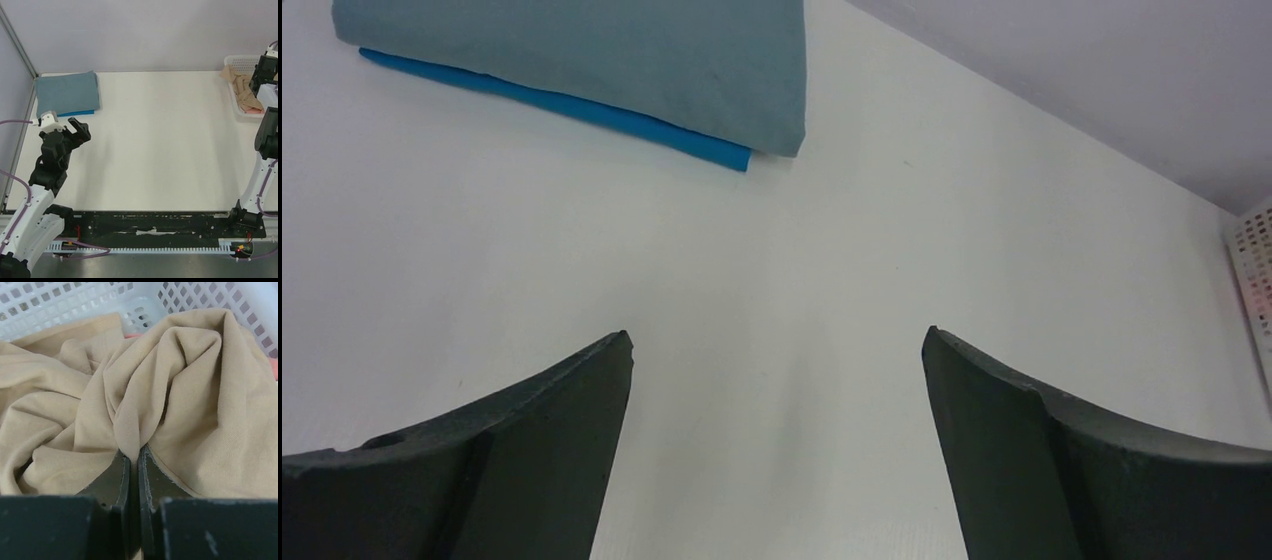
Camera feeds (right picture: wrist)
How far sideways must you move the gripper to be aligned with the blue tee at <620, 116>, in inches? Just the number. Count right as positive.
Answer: -4.4
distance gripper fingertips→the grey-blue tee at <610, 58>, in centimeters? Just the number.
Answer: 26.3
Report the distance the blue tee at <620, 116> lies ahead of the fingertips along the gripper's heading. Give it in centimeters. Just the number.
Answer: 23.0
